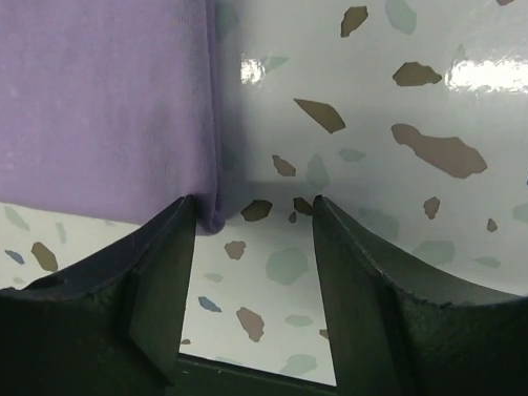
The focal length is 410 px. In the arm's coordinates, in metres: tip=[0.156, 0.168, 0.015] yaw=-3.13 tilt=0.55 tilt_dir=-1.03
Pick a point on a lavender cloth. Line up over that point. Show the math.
Lavender cloth: at (65, 83)
Where the gripper would land: (260, 195)
Gap right in the picture ≈ -0.077 m
Gap up in the picture ≈ 0.040 m
Picture right, in the arm's axes = (cos(yaw), sin(yaw)) = (cos(-3.13), sin(-3.13)) = (-1.000, -0.012)
Picture up, in the arm's axes = (-sin(yaw), cos(yaw)) = (0.012, -1.000)
Move = gap right × picture right + gap up × picture up = -0.077 × (-1.000, -0.012) + 0.040 × (0.012, -1.000) = (0.077, -0.039) m
New position = tip + move = (0.156, 0.168) + (0.077, -0.039) = (0.233, 0.129) m
Distance to move = √(0.077² + (-0.039)²) = 0.086 m
Lined up before moving (within 0.02 m)? 0.086 ≥ 0.02, so no
